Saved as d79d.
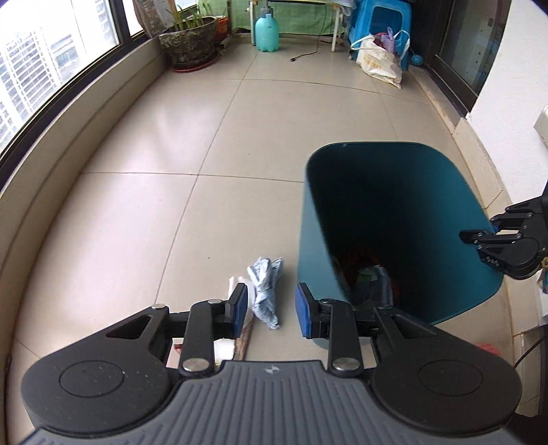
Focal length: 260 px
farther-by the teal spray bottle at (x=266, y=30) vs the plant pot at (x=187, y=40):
5.6 in.
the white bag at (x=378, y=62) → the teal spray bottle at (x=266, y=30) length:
23.1 in.
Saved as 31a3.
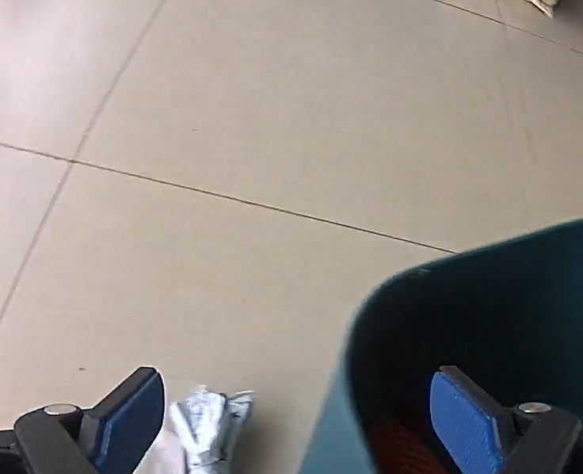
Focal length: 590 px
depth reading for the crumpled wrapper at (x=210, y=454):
17.0 in.
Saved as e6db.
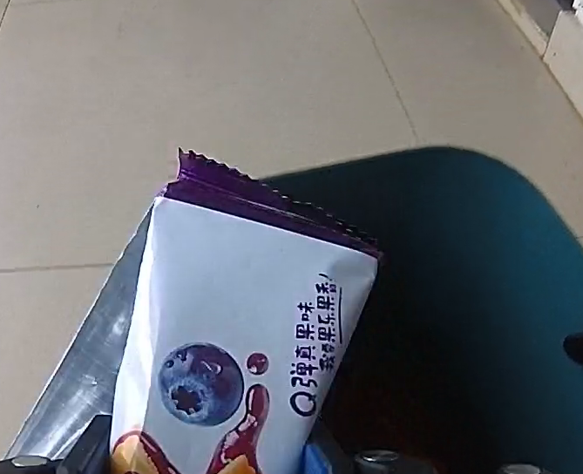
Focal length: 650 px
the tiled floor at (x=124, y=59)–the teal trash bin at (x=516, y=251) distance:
27.0 in.
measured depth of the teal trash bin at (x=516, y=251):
15.0 in.
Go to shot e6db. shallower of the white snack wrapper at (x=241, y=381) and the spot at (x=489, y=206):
The white snack wrapper at (x=241, y=381).
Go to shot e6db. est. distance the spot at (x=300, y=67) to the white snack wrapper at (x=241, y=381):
32.5 in.
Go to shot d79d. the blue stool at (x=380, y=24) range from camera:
37.0 in.
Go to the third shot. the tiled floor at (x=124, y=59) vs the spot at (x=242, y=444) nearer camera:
The spot at (x=242, y=444).
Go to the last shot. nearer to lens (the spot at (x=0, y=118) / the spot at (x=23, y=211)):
The spot at (x=23, y=211).
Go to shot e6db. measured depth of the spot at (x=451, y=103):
34.6 in.
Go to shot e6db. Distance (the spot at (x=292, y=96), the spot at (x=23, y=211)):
15.0 in.
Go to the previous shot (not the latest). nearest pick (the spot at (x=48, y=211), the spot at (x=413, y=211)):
The spot at (x=48, y=211).
